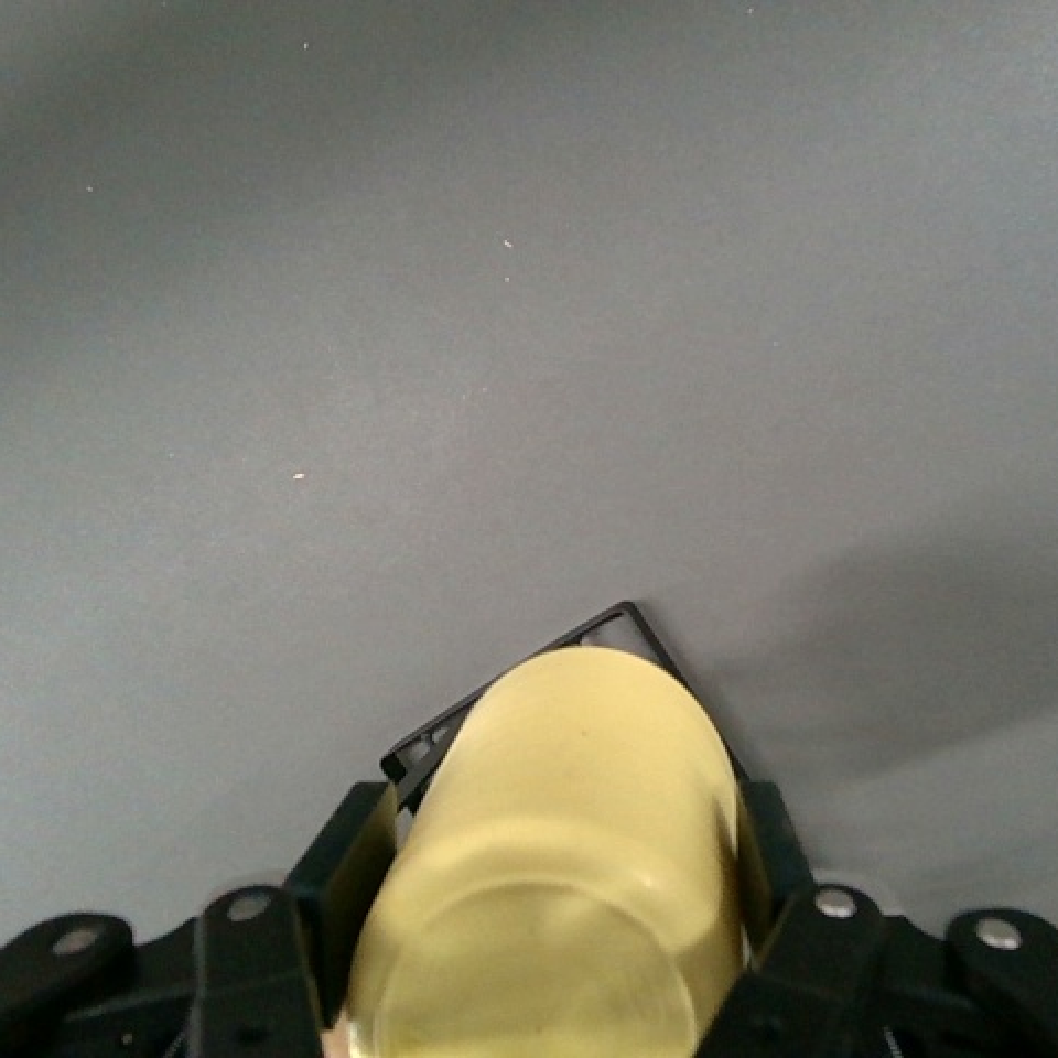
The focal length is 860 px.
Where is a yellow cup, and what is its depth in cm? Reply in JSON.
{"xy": [556, 915], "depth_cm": 12.0}
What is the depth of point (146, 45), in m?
0.344
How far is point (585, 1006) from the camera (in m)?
0.118
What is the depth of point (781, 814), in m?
0.143
